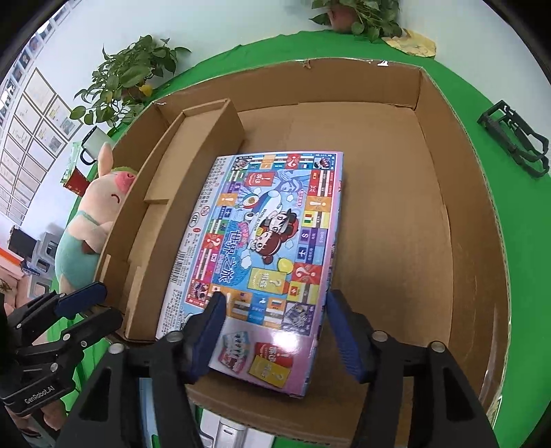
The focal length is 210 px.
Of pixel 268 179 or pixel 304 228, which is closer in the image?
pixel 304 228

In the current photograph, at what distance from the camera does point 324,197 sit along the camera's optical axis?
13.6cm

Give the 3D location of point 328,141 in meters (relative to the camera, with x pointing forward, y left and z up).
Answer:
(0.192, -0.052, 0.096)

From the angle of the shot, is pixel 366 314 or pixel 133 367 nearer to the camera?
pixel 133 367

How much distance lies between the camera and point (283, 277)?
119 mm

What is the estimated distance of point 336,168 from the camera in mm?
142

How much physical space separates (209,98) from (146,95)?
65.8 cm

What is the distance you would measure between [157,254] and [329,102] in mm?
250

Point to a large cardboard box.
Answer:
[461, 192]

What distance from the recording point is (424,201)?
0.141 m

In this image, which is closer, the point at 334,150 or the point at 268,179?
the point at 268,179

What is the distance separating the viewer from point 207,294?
5.04 inches

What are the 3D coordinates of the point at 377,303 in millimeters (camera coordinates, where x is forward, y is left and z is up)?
(125, -67, -43)

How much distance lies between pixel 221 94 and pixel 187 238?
8.29 inches

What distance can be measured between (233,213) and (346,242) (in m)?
0.083

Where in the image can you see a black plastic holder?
(517, 137)

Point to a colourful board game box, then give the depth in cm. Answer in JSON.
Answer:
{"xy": [261, 248], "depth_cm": 13.0}

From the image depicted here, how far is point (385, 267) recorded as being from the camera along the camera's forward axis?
0.132m

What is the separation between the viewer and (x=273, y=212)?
5.46 inches

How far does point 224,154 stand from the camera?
0.627ft
